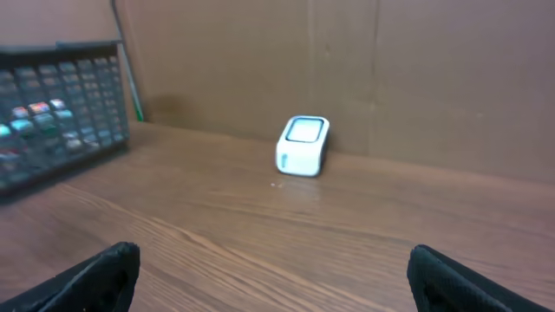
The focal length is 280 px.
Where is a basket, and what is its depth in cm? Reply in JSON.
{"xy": [62, 104], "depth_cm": 58.2}
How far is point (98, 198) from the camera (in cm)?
54.7
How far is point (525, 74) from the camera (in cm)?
45.6
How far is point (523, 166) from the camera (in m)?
0.503
